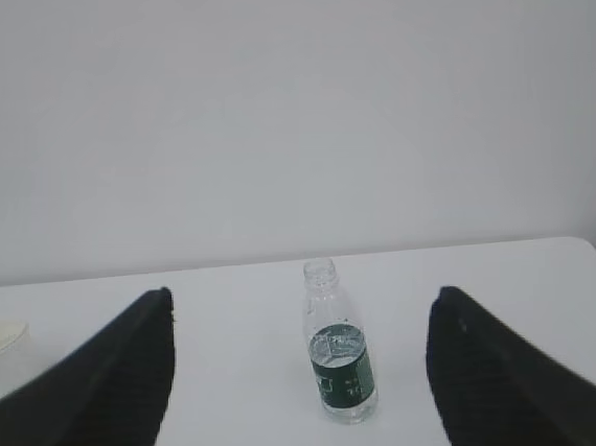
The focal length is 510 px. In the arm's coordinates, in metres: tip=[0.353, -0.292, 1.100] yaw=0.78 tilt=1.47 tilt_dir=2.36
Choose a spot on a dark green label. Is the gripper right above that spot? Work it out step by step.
Dark green label: pixel (346, 384)
Where the gripper would land: below the picture
Gap right in the picture ≈ 0.019 m
Gap up in the picture ≈ 0.238 m
Picture right, in the arm's axes = (cos(yaw), sin(yaw)) = (cos(0.78), sin(0.78)) = (0.711, 0.703)
Picture up, in the arm's axes = (-sin(yaw), cos(yaw)) = (-0.703, 0.711)
Move = gap right × picture right + gap up × picture up = 0.019 × (0.711, 0.703) + 0.238 × (-0.703, 0.711) = (-0.154, 0.183) m
Target = tip + move = (0.353, -0.292) + (-0.154, 0.183) = (0.199, -0.109) m
Length of the move = √((-0.154)² + 0.183²) = 0.239 m
Lined up (within 0.02 m)? 0.239 ≥ 0.02, so no
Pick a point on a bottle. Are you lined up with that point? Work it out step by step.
Bottle: pixel (333, 327)
Where the gripper would land: below the picture
Gap right in the picture ≈ 0.011 m
Gap up in the picture ≈ 0.254 m
Picture right, in the arm's axes = (cos(yaw), sin(yaw)) = (cos(0.78), sin(0.78)) = (0.711, 0.703)
Picture up, in the arm's axes = (-sin(yaw), cos(yaw)) = (-0.703, 0.711)
Move = gap right × picture right + gap up × picture up = 0.011 × (0.711, 0.703) + 0.254 × (-0.703, 0.711) = (-0.171, 0.188) m
Target = tip + move = (0.353, -0.292) + (-0.171, 0.188) = (0.182, -0.104) m
Length of the move = √((-0.171)² + 0.188²) = 0.254 m
Lined up (within 0.02 m)? 0.254 ≥ 0.02, so no
